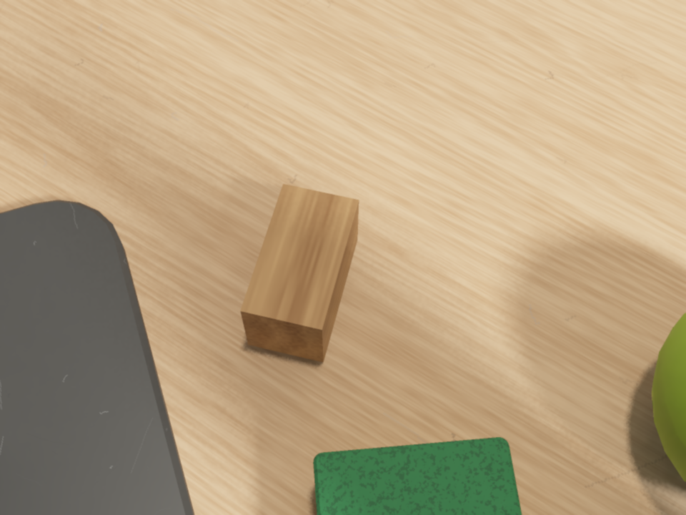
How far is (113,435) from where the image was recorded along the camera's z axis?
27.2 centimetres

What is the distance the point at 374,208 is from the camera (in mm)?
323

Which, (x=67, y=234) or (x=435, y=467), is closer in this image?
(x=435, y=467)

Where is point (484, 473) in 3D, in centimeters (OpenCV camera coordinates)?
(4.0, 6.1, 24.8)

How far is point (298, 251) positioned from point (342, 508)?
0.083 metres

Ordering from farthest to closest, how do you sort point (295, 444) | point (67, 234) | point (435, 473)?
point (67, 234), point (295, 444), point (435, 473)

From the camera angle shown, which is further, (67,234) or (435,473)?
(67,234)

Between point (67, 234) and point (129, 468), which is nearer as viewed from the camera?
point (129, 468)

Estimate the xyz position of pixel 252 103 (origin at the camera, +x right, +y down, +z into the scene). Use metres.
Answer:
(-0.035, -0.060, 0.346)

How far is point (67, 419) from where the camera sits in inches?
10.79

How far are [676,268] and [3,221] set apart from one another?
23.6 cm

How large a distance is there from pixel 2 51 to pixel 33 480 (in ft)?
0.598

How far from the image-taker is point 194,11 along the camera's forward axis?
36.9cm

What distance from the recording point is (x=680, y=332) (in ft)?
0.824

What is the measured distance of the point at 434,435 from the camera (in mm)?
282

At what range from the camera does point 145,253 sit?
31.4 centimetres

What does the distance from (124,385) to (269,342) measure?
48 mm

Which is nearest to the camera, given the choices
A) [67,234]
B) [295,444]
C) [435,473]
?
[435,473]

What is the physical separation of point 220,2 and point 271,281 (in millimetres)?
150

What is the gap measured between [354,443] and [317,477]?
3.5 centimetres

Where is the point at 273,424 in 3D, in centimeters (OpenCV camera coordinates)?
(-2.2, 5.4, 28.4)

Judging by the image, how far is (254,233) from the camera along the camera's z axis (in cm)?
31.8

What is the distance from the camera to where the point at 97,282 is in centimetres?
29.7
